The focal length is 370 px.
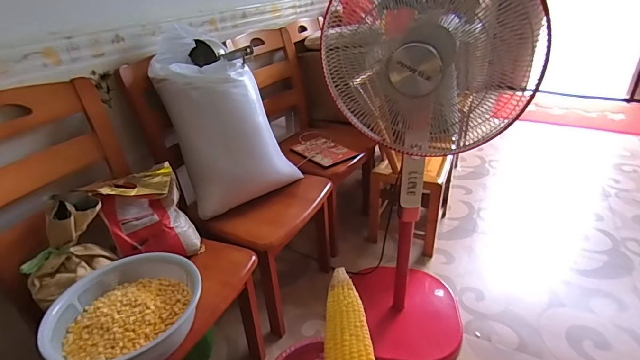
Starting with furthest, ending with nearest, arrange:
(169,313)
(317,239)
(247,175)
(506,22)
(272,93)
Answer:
1. (272,93)
2. (317,239)
3. (247,175)
4. (169,313)
5. (506,22)

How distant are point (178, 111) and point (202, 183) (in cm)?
22.3

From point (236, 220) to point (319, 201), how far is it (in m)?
0.28

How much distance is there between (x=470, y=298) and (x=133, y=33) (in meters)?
1.41

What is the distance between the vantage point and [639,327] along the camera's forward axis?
1.20m

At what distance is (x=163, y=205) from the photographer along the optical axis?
3.199ft

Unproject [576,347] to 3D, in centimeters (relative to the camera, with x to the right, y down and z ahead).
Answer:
(79.8, 52.3, 115.5)

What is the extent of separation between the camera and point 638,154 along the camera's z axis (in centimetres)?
219.9

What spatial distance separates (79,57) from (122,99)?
15.0cm

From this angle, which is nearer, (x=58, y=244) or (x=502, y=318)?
(x=58, y=244)

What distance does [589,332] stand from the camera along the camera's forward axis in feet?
3.92

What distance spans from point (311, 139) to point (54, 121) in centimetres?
90.8

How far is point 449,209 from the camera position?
1.82 m

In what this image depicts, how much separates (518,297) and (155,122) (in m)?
1.36

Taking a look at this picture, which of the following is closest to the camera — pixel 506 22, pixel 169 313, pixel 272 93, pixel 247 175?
pixel 506 22

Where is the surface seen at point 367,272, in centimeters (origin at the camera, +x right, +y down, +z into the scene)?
(17.2, 33.4, 133.6)

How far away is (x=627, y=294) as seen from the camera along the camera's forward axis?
131.2cm

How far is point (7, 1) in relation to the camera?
1153 mm

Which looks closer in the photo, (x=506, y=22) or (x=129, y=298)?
(x=506, y=22)

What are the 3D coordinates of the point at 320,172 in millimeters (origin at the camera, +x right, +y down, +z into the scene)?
(3, -29, 1376)

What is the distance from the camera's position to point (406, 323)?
3.942ft

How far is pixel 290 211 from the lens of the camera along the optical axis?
1219 millimetres

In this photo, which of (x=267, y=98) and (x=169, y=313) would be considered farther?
(x=267, y=98)
